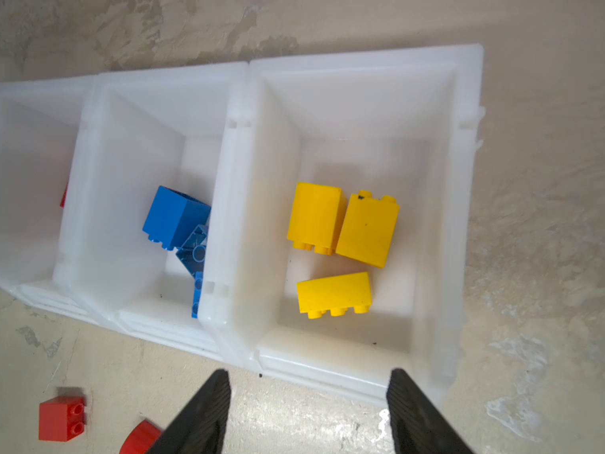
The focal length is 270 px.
Measured from the fingertips in the gripper frame, the blue lego at column 179, row 213 lies 10.1 cm to the left, 0.5 cm up and 14.0 cm forward.
Laterally, the yellow brick at column 333, row 294 lies away from the gripper tips by 1.7 cm to the right.
Relative to the camera, the yellow brick at column 333, row 294 sits at a depth of 17.5 cm.
